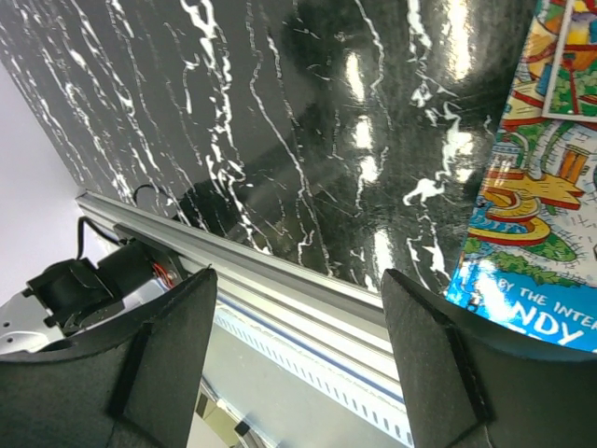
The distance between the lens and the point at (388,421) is 307mm.
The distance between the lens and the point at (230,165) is 263mm.
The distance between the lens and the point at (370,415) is 324mm.
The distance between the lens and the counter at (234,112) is 227mm.
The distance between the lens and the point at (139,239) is 505mm.
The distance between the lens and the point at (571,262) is 114mm.
